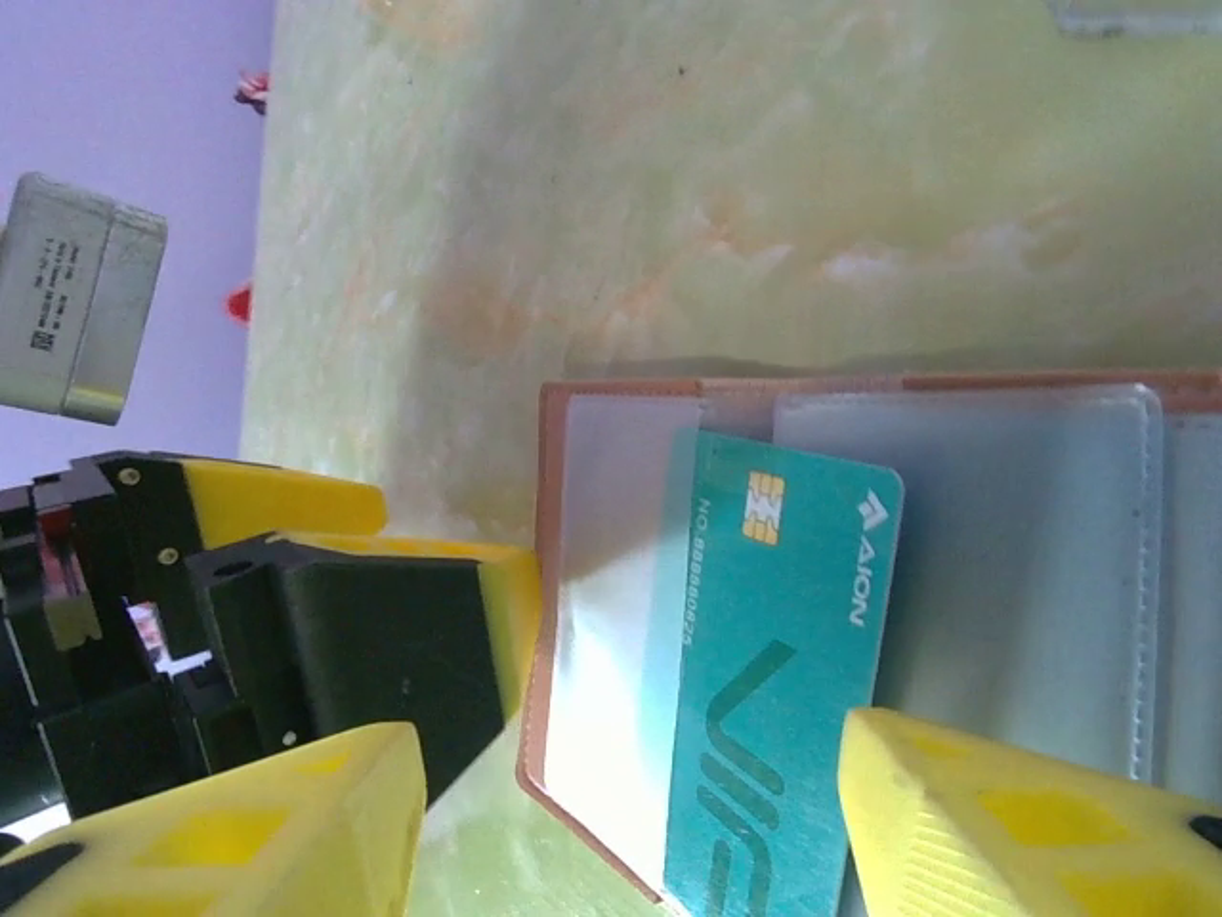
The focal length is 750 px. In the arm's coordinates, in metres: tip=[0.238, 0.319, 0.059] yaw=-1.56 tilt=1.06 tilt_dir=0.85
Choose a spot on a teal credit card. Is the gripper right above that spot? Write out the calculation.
Teal credit card: at (795, 530)
Where the gripper would land: (809, 720)
Offset right in the image ≈ 0.001 m
Offset up in the image ≈ 0.029 m
Image right, in the arm's axes = (cos(yaw), sin(yaw)) = (cos(-1.56), sin(-1.56)) = (0.011, -1.000)
Image up, in the arm's axes = (-sin(yaw), cos(yaw)) = (1.000, 0.011)
Move = offset right × image right + offset up × image up = 0.001 × (0.011, -1.000) + 0.029 × (1.000, 0.011) = (0.029, -0.001) m
New position = tip + move = (0.238, 0.319) + (0.029, -0.001) = (0.267, 0.318) m
Length of the move = √(0.029² + (-0.001)²) = 0.029 m
Lined up (within 0.02 m)? 0.029 ≥ 0.02, so no
